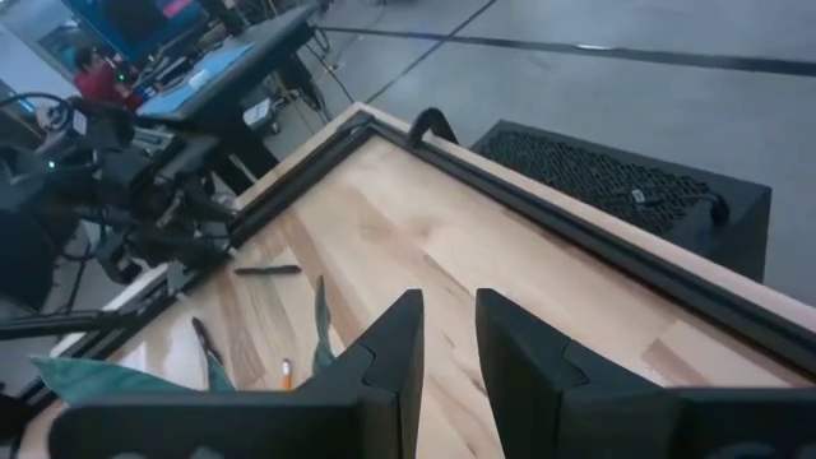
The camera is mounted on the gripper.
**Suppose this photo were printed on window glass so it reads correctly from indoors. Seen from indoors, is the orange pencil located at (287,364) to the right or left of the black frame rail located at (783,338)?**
Left.

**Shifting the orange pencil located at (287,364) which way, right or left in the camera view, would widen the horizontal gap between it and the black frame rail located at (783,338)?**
Left.

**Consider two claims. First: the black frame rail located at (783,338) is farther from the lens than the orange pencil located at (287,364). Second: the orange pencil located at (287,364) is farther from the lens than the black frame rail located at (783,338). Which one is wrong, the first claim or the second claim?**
The first claim.

